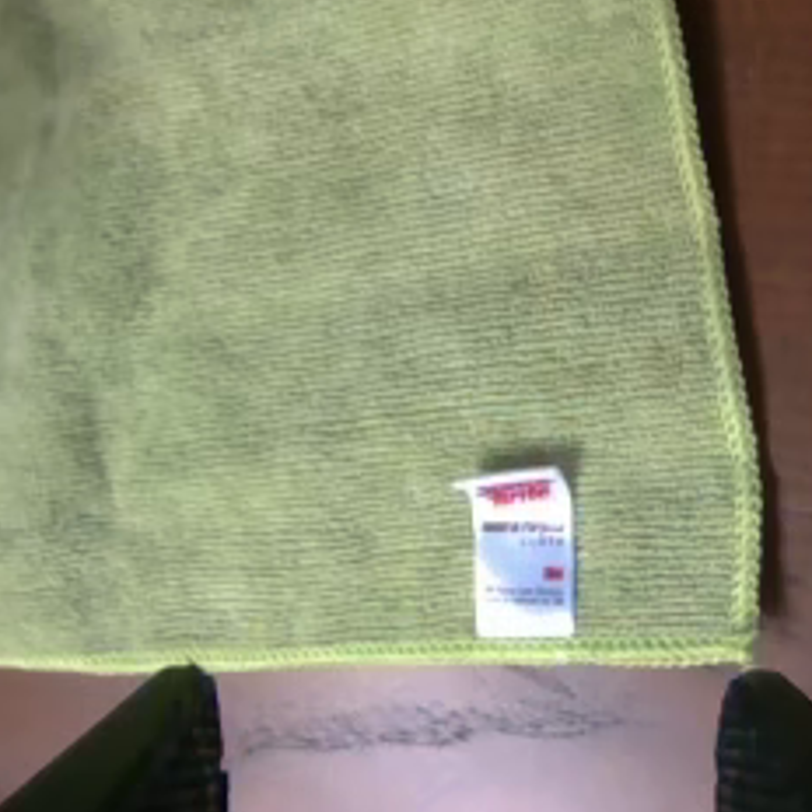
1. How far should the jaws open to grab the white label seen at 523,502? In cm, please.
2.1
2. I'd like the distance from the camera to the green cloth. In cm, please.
26.2
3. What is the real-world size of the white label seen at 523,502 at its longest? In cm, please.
3.2
